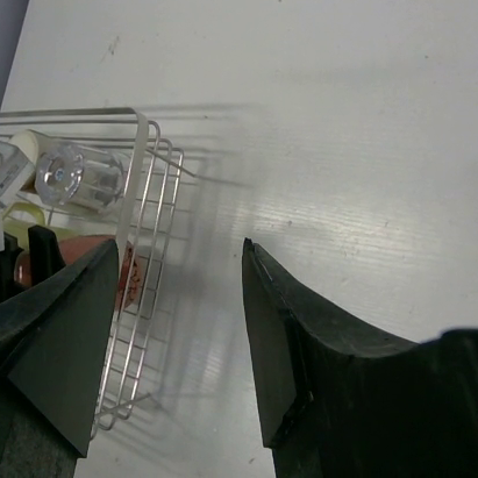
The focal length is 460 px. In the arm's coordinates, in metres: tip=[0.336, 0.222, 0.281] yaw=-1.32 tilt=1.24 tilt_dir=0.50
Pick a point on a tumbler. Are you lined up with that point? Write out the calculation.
Tumbler: pixel (78, 179)
Spot straight below the gripper: (390, 298)
Gap right in the picture ≈ -0.239 m
Gap up in the picture ≈ 0.110 m
Picture right, in the arm's axes = (cos(yaw), sin(yaw)) = (cos(-1.32), sin(-1.32)) = (0.248, -0.969)
Picture up, in the arm's axes = (-sin(yaw), cos(yaw)) = (0.969, 0.248)
Move = gap right × picture right + gap up × picture up = -0.239 × (0.248, -0.969) + 0.110 × (0.969, 0.248) = (0.047, 0.259) m
Target = tip + move = (0.336, 0.222) + (0.047, 0.259) = (0.383, 0.481) m
Distance to move = √(0.047² + 0.259²) = 0.263 m
Lined up (within 0.02 m)? 0.263 ≥ 0.02, so no
